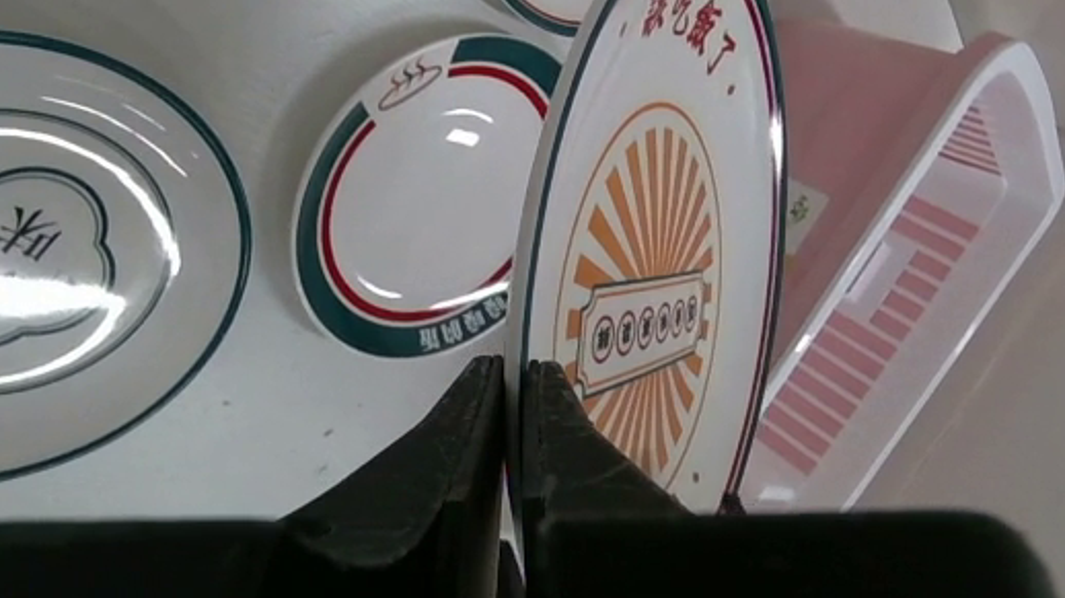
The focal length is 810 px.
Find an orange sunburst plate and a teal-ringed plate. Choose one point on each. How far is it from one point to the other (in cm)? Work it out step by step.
Orange sunburst plate: pixel (652, 235), depth: about 20.6 cm
Teal-ringed plate: pixel (420, 218), depth: about 40.7 cm
Offset in the image plane: about 9.3 cm
Depth offset = 40.7 - 20.6 = 20.1 cm
Straight-line distance = sqrt(offset in the image plane^2 + depth offset^2) = sqrt(9.3^2 + 20.1^2) = 22.1 cm
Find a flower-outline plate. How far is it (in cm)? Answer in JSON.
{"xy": [25, 243], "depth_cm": 29.2}
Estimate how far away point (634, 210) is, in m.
0.194
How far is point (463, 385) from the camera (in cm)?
12.6
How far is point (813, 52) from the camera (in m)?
0.492
